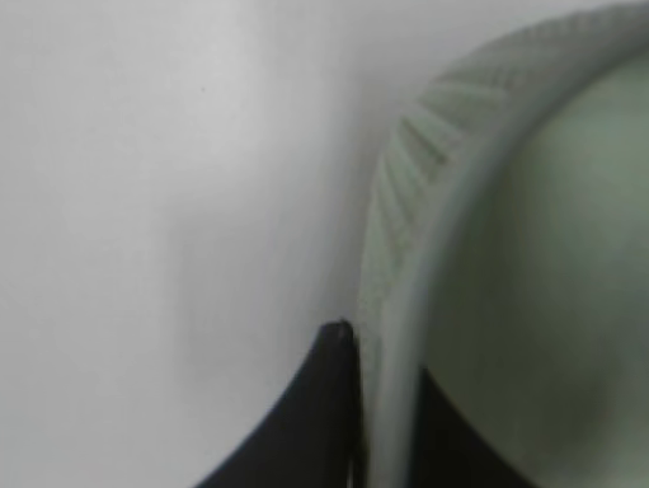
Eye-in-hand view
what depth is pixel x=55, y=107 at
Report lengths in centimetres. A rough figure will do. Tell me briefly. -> The distance between the lens and pixel x=55, y=107 is 19 cm.
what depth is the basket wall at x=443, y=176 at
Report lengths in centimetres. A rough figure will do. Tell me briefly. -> The distance between the lens and the basket wall at x=443, y=176 is 17 cm.
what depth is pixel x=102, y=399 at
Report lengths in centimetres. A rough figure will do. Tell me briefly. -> The distance between the lens and pixel x=102, y=399 is 22 cm.
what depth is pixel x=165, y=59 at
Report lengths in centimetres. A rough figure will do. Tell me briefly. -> The distance between the lens and pixel x=165, y=59 is 18 cm.
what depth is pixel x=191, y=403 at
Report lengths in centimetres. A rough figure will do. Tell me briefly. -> The distance between the lens and pixel x=191, y=403 is 22 cm.
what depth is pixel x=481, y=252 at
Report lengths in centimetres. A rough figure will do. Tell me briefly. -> The distance between the lens and pixel x=481, y=252 is 18 cm.
